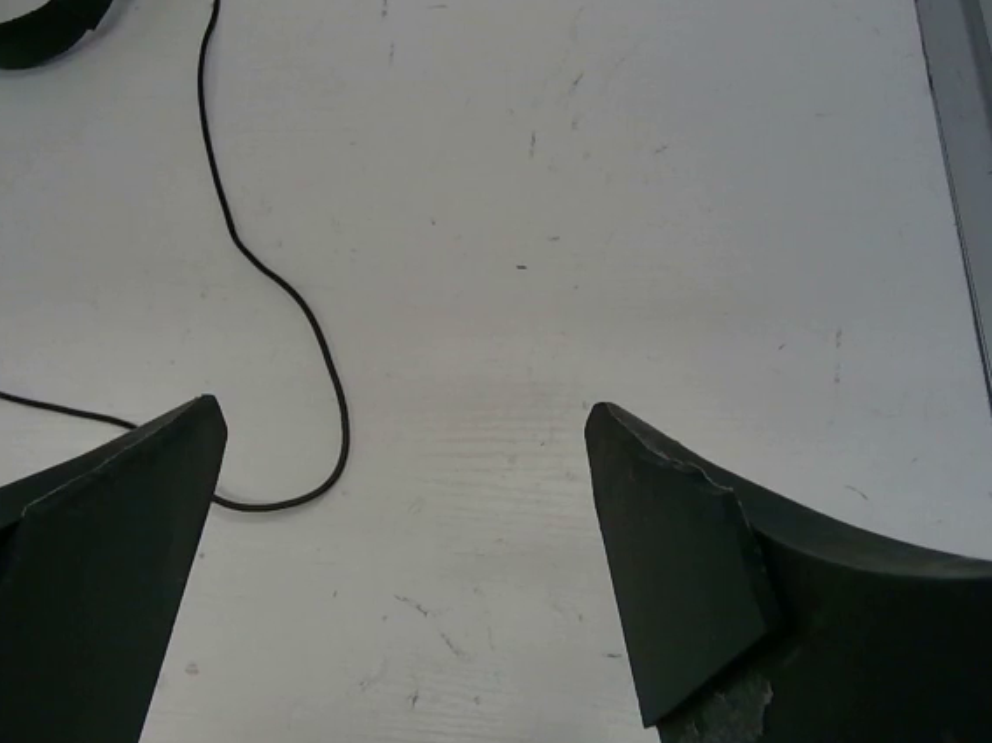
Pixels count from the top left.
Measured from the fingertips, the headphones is forty-one centimetres away.
